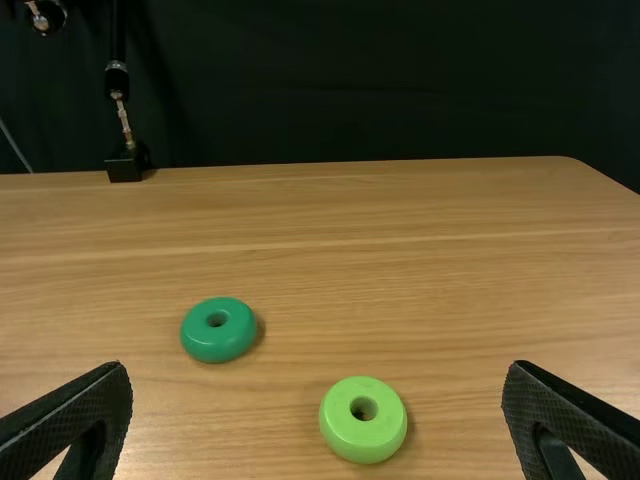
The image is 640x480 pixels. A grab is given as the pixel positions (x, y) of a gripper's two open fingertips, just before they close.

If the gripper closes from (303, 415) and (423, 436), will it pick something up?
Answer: Yes

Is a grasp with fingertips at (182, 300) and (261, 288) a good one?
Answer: No

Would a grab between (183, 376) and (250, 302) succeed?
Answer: Yes

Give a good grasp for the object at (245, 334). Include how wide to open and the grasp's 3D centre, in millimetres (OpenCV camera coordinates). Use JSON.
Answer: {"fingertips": [[167, 349], [269, 323]], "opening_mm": 80, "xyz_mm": [-74, 74, 305]}

